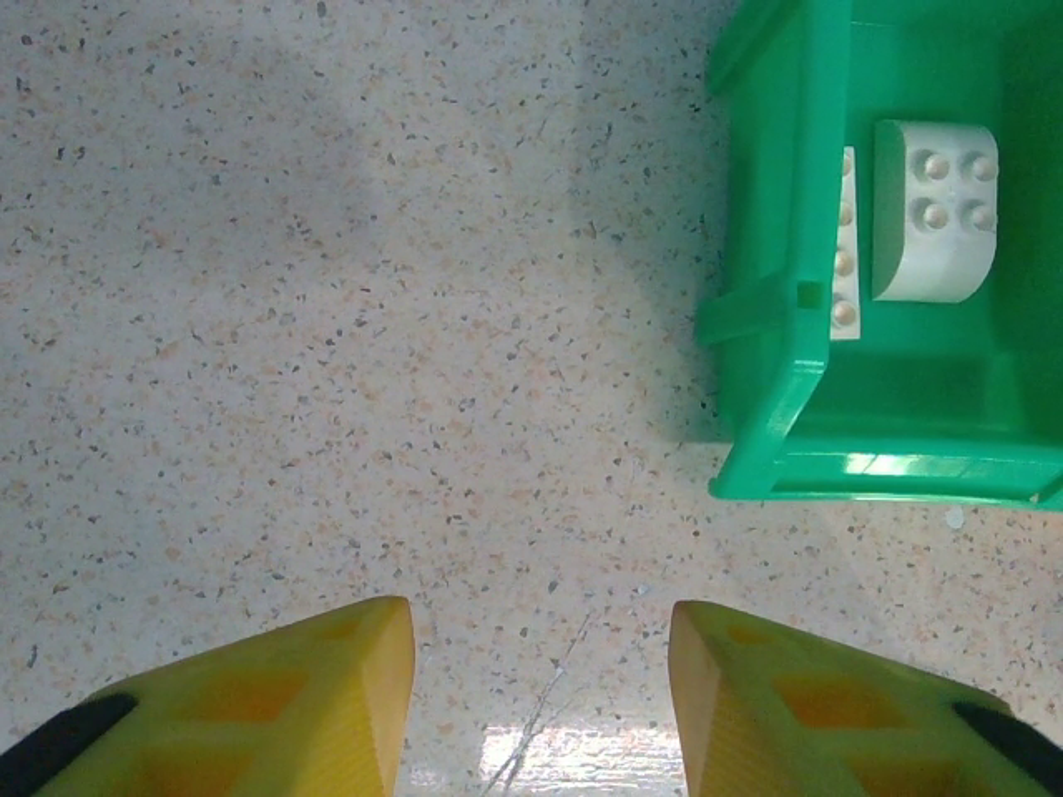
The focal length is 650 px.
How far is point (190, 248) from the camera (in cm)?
22.0
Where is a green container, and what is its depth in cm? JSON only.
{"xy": [935, 407], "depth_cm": 23.1}
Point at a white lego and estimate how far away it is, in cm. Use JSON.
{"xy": [935, 170], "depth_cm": 21.1}
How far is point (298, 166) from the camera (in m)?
0.222
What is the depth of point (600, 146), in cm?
22.8
